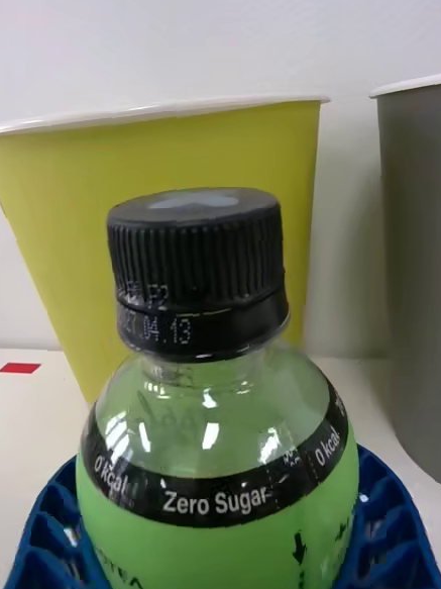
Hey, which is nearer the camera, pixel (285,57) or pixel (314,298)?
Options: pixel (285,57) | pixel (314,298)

pixel (285,57)

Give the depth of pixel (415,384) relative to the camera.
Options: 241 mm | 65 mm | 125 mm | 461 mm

241 mm

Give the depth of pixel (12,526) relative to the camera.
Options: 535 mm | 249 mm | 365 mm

249 mm

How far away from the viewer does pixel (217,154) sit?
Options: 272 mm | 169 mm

169 mm

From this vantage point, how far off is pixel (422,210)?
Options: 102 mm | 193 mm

193 mm

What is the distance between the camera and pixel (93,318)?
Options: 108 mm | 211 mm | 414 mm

211 mm

